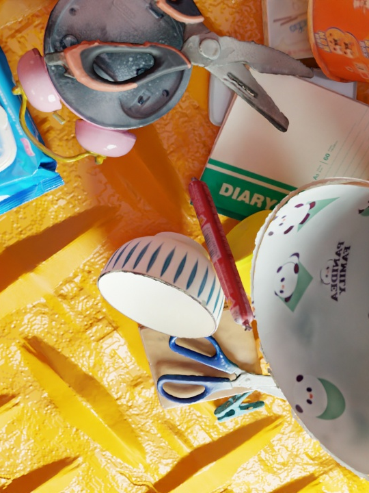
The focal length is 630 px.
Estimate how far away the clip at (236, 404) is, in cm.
67.9
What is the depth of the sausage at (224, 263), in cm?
54.9
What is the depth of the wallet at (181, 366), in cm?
65.0
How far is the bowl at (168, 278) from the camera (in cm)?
57.8
